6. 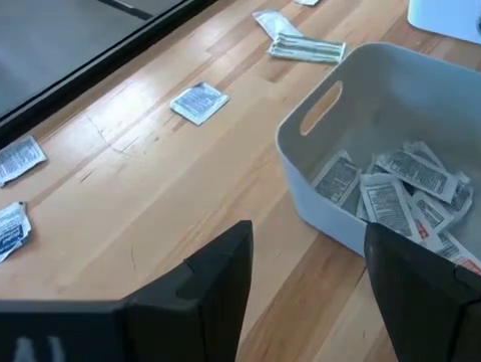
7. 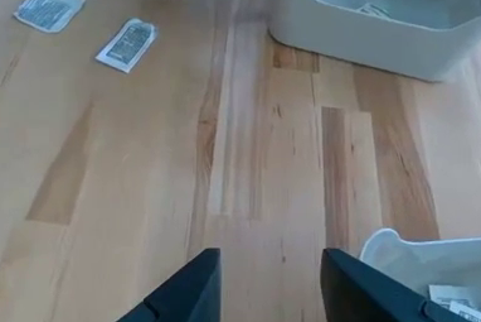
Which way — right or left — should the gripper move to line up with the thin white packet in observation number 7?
left
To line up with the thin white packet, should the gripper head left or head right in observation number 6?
right
